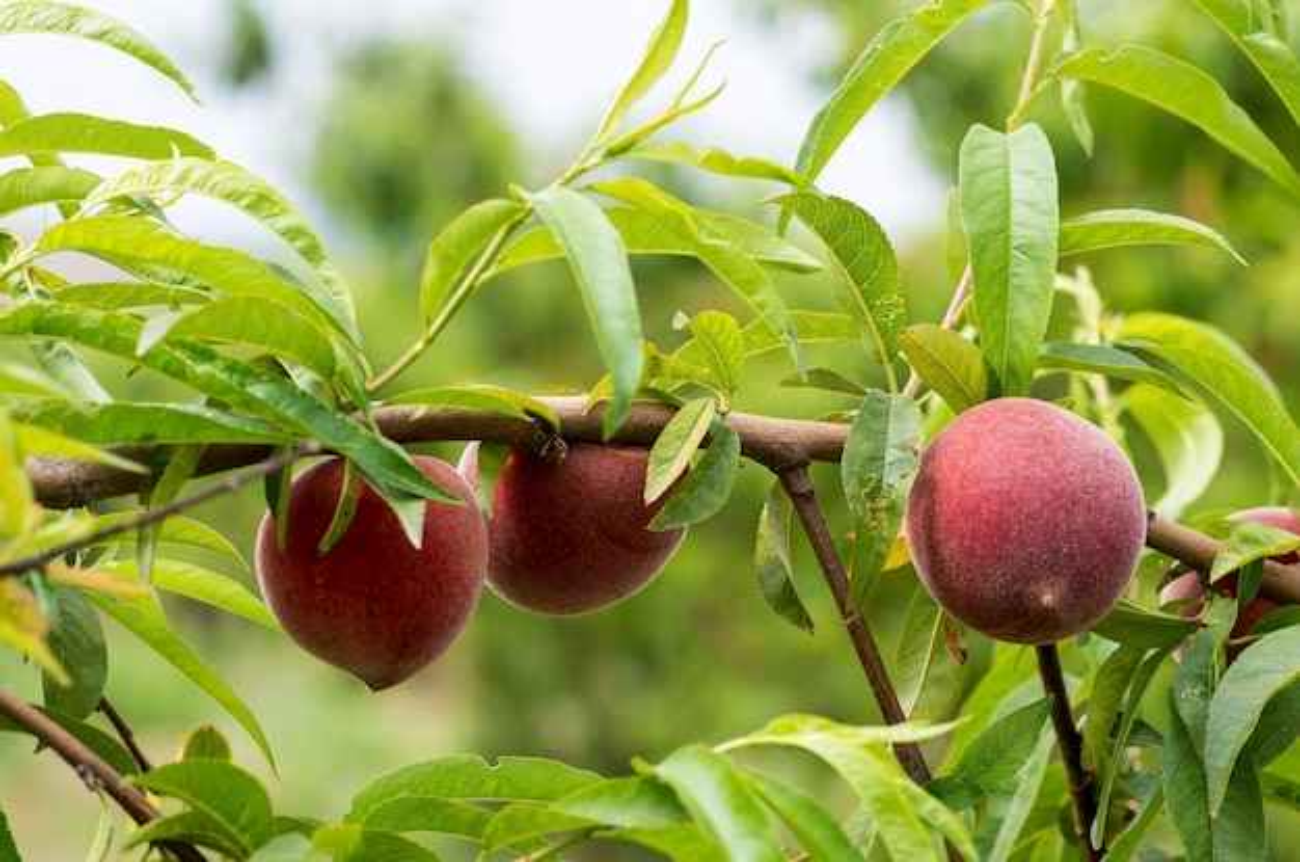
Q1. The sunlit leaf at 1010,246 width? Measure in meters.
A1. 0.025 m.

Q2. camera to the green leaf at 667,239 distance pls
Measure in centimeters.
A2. 68.3 cm.

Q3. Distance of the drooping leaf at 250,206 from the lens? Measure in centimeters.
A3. 66.4 cm.

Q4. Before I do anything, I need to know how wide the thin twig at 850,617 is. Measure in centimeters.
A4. 0.5 cm.

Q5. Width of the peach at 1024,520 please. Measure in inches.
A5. 2.7 in.

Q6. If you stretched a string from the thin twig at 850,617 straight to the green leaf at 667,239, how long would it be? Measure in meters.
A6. 0.123 m.

